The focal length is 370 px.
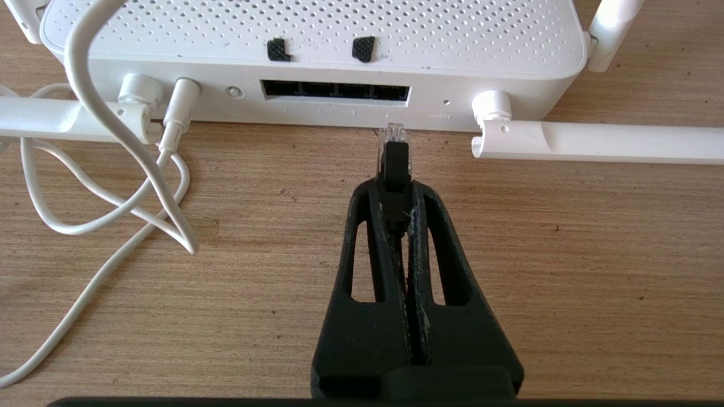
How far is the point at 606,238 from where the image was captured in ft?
0.489

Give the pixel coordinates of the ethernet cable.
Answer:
[394, 169]

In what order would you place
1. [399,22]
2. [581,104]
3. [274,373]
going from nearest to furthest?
[274,373]
[399,22]
[581,104]

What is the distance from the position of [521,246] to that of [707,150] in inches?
3.50

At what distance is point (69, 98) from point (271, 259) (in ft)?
0.438

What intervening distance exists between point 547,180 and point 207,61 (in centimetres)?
15.5

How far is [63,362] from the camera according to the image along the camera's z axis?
0.418 ft

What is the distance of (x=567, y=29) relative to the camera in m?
0.155

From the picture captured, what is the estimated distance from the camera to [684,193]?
16.1 cm

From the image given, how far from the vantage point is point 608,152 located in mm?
144

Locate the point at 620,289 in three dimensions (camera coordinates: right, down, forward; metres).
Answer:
(0.100, 0.032, 0.138)

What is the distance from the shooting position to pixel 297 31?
0.149m

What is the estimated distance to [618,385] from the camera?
121 mm

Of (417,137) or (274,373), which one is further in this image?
(417,137)

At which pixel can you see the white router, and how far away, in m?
(317,34), 0.149 m

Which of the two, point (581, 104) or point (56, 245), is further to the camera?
point (581, 104)

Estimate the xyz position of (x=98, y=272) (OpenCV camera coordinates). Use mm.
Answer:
(-103, 26, 138)

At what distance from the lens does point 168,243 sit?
148 millimetres

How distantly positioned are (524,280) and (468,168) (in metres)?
0.055
